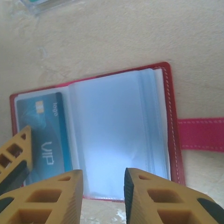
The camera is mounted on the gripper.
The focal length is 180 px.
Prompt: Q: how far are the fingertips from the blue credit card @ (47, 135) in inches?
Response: 3.6 in.

